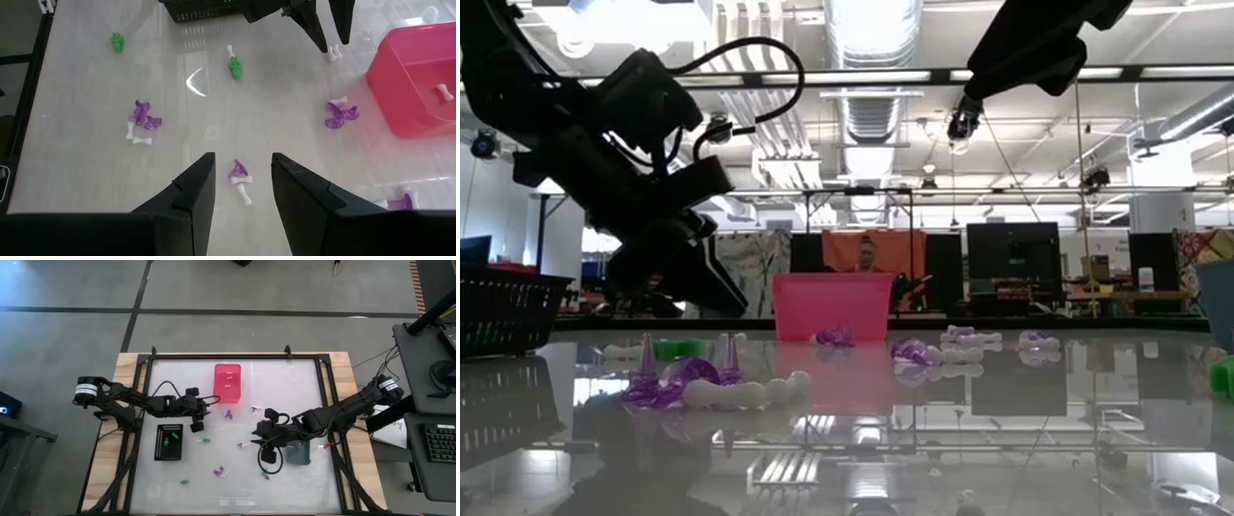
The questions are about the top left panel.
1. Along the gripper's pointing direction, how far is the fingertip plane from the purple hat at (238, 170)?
14.2 centimetres
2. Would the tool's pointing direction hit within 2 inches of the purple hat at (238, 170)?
No
